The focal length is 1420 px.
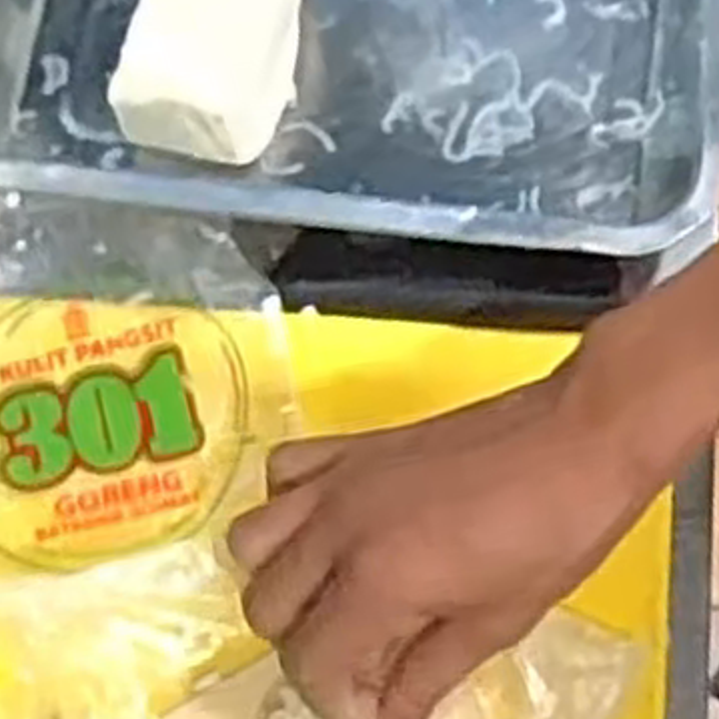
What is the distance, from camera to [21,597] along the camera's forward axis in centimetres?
47.4

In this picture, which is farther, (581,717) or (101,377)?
(101,377)

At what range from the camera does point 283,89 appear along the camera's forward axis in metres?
0.58

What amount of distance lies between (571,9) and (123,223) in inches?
7.85

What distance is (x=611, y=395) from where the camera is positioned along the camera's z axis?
40.8 centimetres

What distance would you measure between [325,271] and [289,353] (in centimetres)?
3.3

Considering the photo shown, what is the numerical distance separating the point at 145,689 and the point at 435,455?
0.15 metres

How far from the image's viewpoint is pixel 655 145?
55.5 cm

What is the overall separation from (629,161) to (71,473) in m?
0.24

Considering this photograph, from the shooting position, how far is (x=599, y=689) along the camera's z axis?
1.534 feet

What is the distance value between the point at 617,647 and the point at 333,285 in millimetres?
170

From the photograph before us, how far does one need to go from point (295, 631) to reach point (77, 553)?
0.11m

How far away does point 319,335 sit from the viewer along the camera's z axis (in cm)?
53.4

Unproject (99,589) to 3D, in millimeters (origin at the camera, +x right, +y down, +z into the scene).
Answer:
(-87, 77, 481)

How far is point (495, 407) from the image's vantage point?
17.09 inches

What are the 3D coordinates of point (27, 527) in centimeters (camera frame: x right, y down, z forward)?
(-11.6, 6.0, 50.8)

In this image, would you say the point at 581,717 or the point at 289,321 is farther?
the point at 289,321

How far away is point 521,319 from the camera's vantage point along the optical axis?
0.52 m

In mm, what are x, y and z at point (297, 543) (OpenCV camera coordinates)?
(-19, 56, 432)

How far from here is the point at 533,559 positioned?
1.338 feet
